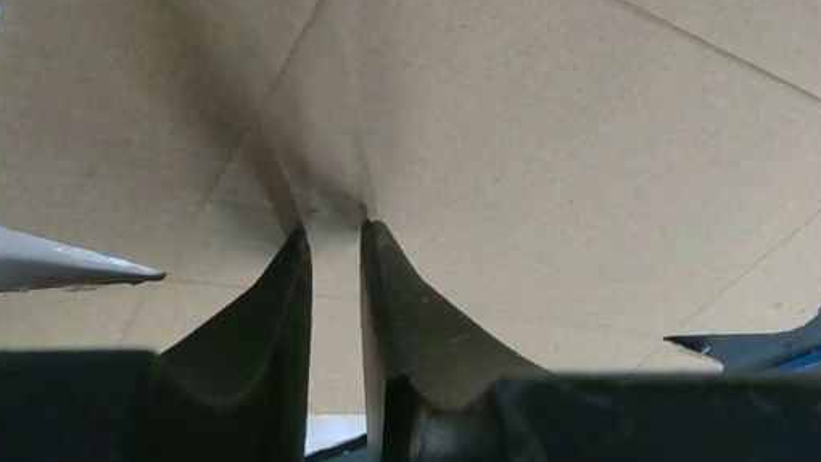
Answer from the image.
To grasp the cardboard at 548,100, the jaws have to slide right.
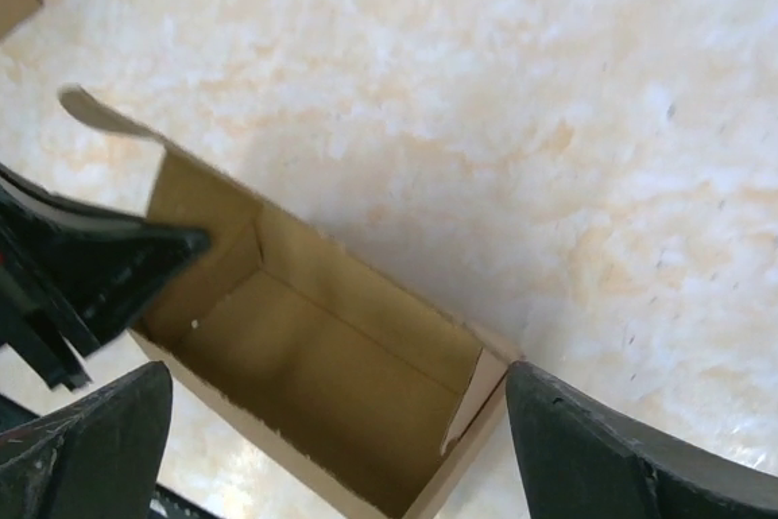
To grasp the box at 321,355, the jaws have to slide left.
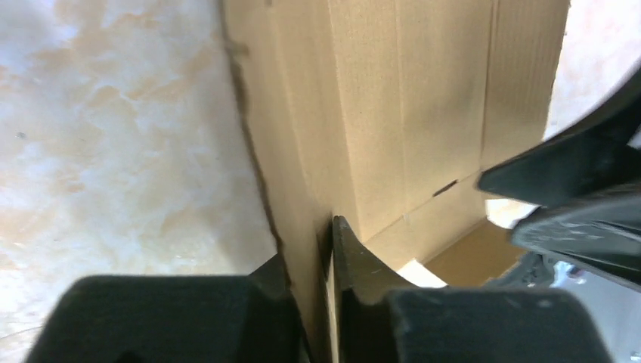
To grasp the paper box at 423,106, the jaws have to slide right.
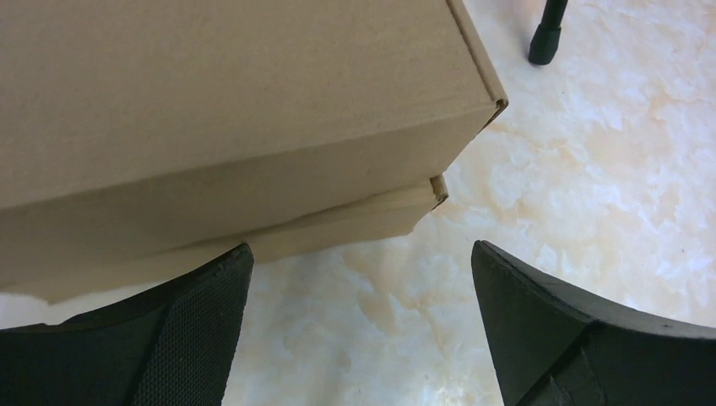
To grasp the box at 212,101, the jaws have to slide left.
